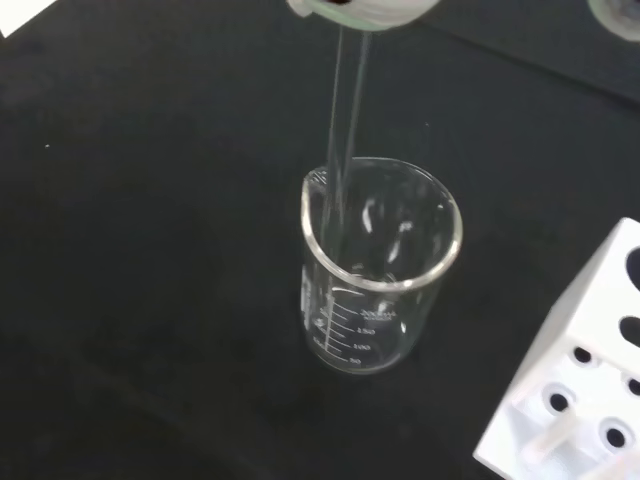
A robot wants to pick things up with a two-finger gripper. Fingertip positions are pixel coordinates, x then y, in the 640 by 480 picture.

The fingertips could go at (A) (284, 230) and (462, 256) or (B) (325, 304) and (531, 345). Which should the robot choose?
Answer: A

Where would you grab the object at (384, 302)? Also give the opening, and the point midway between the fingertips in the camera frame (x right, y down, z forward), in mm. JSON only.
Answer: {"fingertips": [[276, 229], [468, 274]], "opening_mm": 90, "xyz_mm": [22, 5, 280]}

